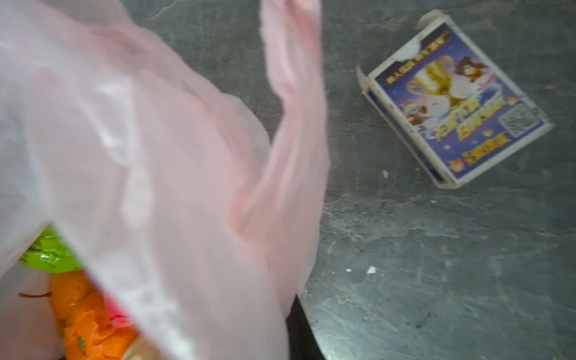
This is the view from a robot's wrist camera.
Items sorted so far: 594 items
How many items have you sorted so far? I have sorted 594 items so far.
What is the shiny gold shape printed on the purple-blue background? a trophy cup
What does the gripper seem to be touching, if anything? a pale pink plastic bag
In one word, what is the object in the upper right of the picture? Box
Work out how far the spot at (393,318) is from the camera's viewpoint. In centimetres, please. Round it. 15
